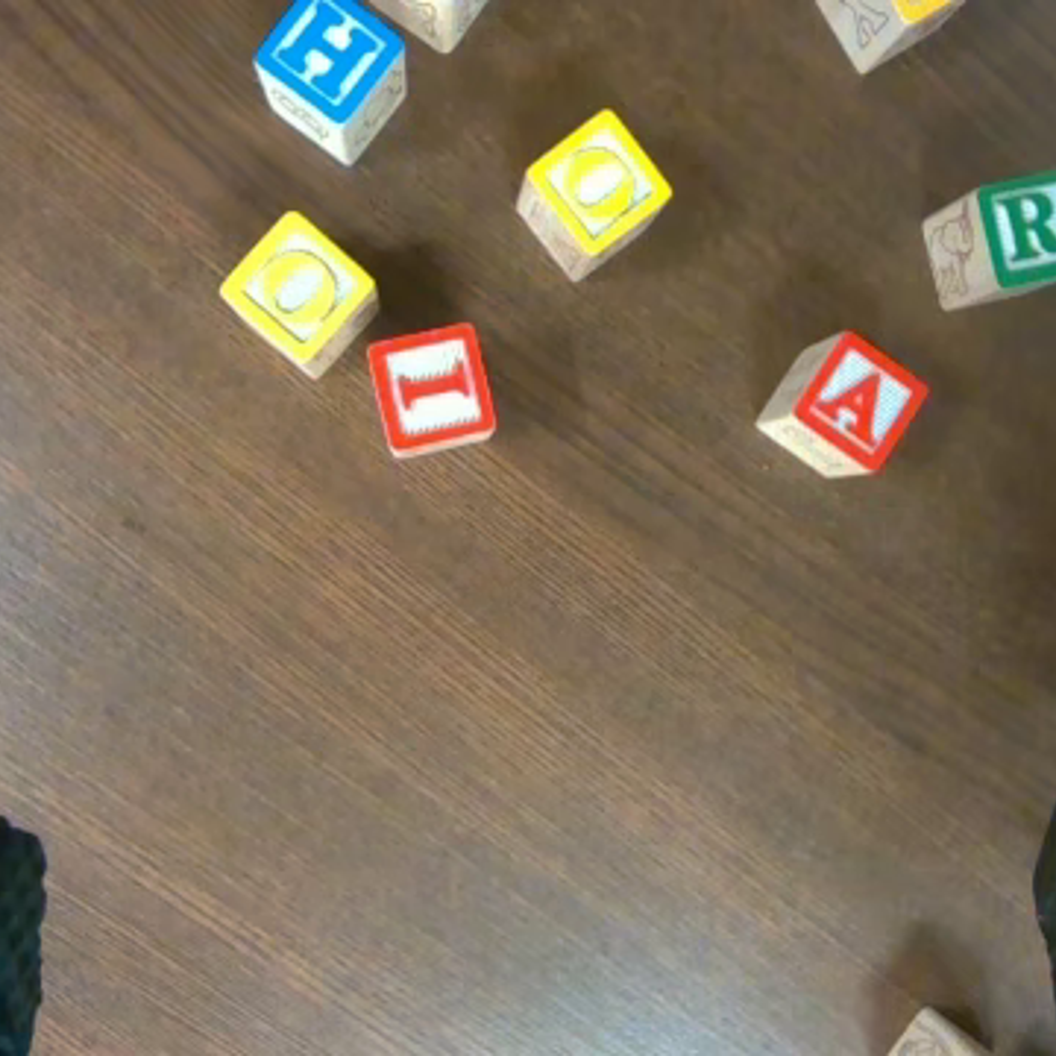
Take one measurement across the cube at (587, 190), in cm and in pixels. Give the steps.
True size ≈ 3.3 cm
Edges: (554, 148), (628, 243)
Size in the image = √((628 - 554)² + (243 - 148)²) = 120 px
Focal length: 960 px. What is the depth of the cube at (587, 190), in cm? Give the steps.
Depth = focal length × true size / size in the image = 960 × 3.3 / 120 = 26.4 cm
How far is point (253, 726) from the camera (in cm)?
28.4
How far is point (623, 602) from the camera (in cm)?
29.3
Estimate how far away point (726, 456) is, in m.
0.295
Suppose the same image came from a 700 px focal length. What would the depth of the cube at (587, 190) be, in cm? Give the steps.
Depth = focal length × true size / size in the image = 700 × 3.3 / 120 = 19.2 cm
